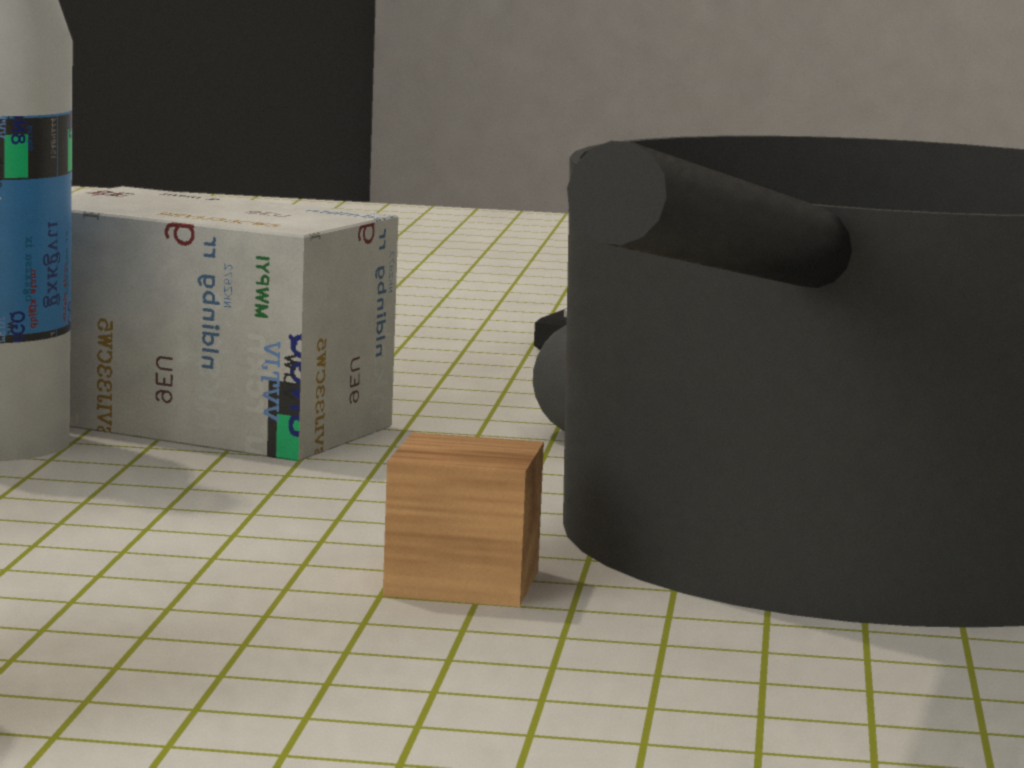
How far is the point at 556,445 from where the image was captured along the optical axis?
0.918m

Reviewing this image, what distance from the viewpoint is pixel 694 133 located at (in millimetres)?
4023

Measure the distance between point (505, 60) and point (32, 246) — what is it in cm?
345.6

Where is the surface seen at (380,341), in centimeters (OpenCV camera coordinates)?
(-4.7, -1.5, 92.0)

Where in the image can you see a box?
[231,321]

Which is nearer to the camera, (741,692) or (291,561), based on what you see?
(741,692)

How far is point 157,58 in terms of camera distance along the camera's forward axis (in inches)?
161.92

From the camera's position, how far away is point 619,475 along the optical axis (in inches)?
29.53

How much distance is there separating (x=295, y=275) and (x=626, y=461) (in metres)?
0.169

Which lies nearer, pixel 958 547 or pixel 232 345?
pixel 958 547

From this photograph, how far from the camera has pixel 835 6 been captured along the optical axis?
150.35 inches

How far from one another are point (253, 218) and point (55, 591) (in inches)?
8.70

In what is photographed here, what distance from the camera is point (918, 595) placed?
71.0 cm

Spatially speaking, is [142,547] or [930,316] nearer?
[930,316]

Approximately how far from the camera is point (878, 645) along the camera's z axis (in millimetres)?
693

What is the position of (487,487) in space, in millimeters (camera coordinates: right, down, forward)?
(-7, 28, 710)

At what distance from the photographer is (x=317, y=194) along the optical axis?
4.424 meters

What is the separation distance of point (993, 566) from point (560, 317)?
412 mm
